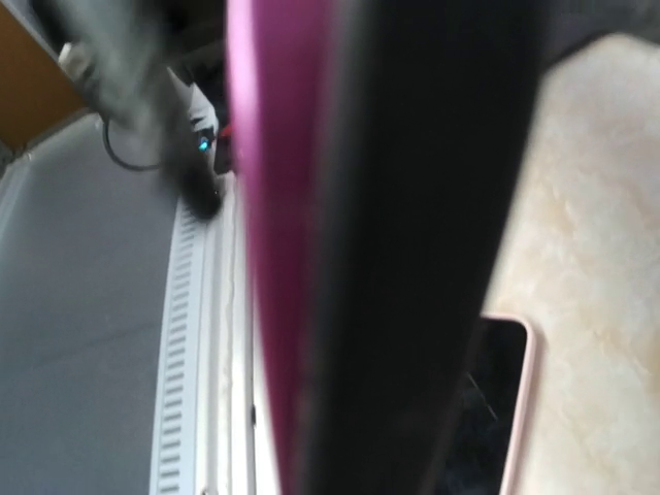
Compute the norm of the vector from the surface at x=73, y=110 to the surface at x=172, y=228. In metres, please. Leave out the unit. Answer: 0.487
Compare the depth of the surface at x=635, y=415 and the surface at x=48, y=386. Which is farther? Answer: surface at x=48, y=386
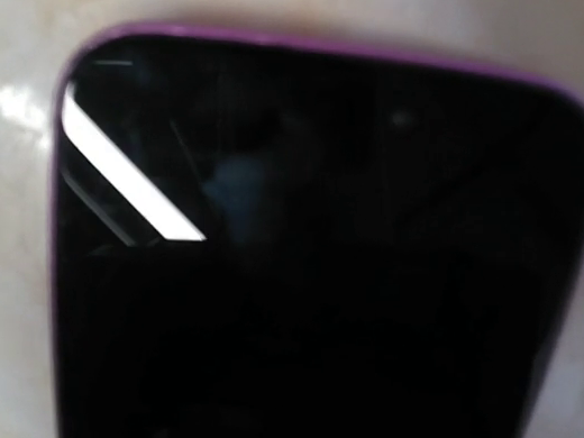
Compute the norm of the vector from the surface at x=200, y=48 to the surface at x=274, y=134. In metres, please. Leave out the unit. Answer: 0.015
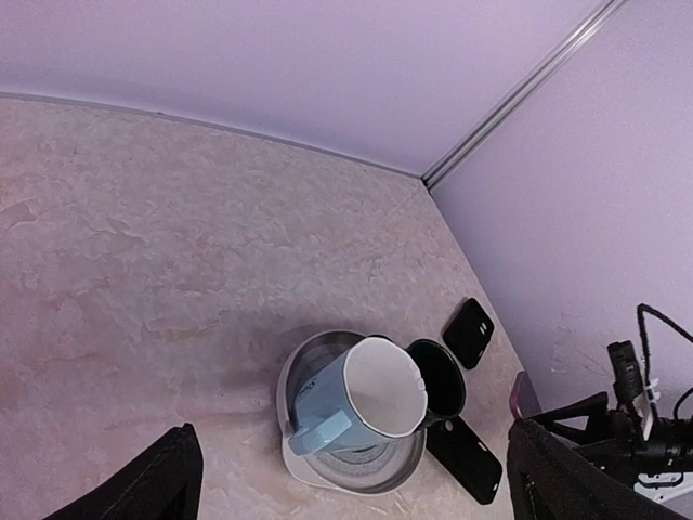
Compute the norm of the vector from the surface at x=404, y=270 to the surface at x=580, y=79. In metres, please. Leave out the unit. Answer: 0.575
